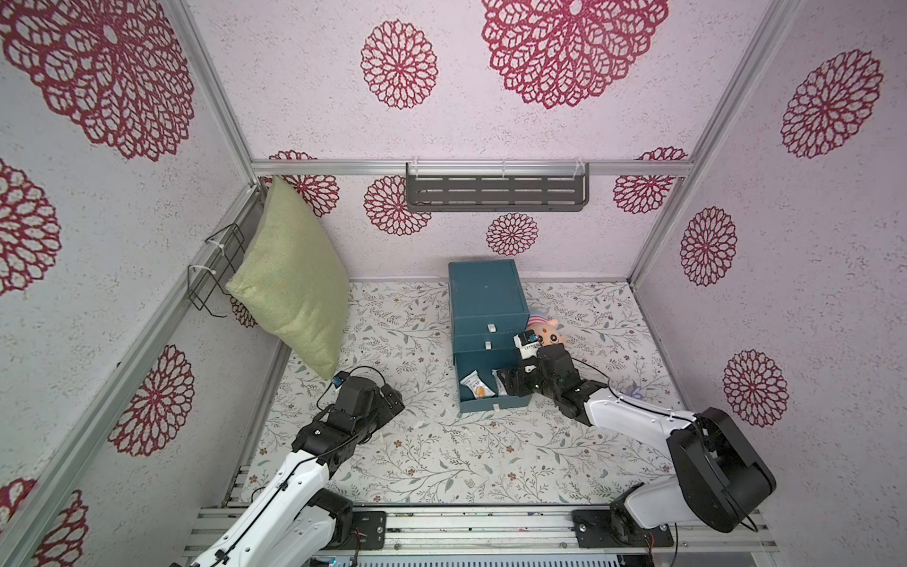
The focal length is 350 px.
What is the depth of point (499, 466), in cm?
84.4
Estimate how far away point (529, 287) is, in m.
1.230
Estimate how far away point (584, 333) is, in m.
1.105
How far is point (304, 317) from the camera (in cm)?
86.4
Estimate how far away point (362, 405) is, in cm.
63.3
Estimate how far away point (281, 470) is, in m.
0.516
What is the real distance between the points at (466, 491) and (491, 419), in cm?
18.8
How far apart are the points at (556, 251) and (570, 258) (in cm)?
6.2
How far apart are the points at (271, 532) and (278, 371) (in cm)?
65.4
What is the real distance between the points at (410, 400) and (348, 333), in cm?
31.2
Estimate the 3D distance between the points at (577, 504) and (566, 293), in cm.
66.3
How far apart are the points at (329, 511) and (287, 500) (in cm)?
18.8
